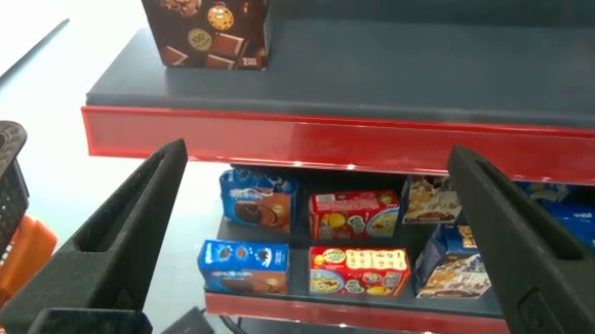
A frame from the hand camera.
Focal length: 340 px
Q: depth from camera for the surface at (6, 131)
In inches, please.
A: The depth is 12.2 in.
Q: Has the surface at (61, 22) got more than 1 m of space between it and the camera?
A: yep
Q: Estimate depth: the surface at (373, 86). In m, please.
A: Its depth is about 0.262 m.
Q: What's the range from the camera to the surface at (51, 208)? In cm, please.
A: Roughly 128.6 cm.
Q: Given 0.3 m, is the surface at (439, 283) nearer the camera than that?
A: nope
